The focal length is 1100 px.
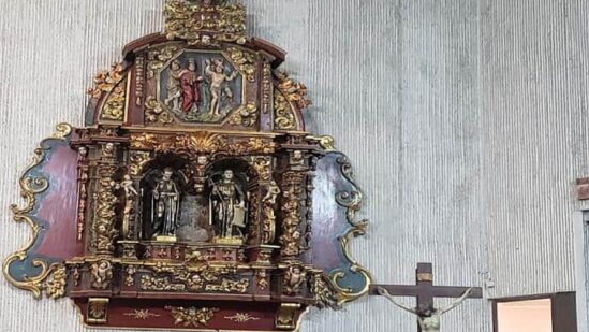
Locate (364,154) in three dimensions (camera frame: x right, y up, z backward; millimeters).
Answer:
(920, 154, -14802)

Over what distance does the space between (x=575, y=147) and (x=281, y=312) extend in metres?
4.16

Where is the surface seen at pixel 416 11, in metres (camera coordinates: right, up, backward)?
(1.66, 2.11, -15.43)

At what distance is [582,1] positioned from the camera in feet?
46.7

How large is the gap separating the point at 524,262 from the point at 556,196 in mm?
946

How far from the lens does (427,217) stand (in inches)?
583

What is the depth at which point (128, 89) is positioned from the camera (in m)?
13.9

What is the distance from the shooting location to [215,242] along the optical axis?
13.7 meters

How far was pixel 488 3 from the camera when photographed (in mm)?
15460

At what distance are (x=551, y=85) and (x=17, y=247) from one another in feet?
23.2

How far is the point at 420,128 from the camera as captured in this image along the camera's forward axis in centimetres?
1507

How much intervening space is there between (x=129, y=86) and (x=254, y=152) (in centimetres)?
181

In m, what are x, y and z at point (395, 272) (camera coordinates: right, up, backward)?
(1.31, -1.39, -14.50)

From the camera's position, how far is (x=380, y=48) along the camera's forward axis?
49.8 ft

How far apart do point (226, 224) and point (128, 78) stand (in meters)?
2.24

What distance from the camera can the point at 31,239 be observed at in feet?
44.7

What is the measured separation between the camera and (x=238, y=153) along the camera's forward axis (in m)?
13.7

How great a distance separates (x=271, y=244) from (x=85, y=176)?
8.13ft
